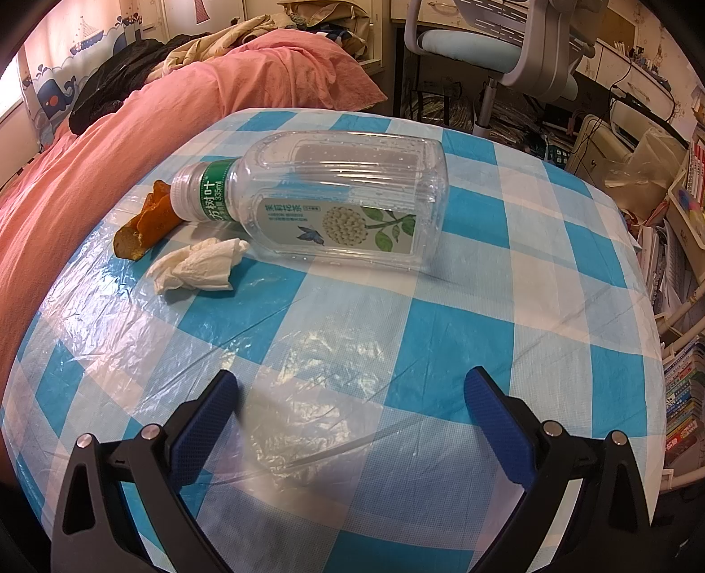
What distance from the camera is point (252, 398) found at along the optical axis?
0.339 ft

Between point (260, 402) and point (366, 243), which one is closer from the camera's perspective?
point (260, 402)

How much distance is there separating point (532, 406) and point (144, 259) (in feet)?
0.799

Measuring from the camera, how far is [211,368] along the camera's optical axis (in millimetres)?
110

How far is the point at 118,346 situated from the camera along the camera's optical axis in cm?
11.3

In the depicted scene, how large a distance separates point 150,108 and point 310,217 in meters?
0.370

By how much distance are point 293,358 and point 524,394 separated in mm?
106

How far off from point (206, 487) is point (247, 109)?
0.395 meters

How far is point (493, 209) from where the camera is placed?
17.2 centimetres

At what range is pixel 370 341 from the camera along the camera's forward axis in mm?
119

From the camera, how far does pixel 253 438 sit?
9.3cm

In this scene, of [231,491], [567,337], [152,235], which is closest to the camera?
[231,491]

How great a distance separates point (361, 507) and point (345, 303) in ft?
0.295

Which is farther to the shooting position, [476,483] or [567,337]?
[567,337]

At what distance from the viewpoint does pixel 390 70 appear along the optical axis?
880 mm

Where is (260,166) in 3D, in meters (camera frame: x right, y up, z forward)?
(-0.042, 0.055, 0.113)

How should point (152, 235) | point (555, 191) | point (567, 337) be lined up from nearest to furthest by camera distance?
point (567, 337) < point (152, 235) < point (555, 191)

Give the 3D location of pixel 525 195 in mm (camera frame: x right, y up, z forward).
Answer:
(139, 75, 183)

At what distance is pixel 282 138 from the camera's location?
126 mm

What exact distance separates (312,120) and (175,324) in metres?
0.245

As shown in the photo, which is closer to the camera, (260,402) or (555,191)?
(260,402)

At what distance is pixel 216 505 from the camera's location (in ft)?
0.243

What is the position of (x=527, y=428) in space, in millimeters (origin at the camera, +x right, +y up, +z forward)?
(53, -42, 63)
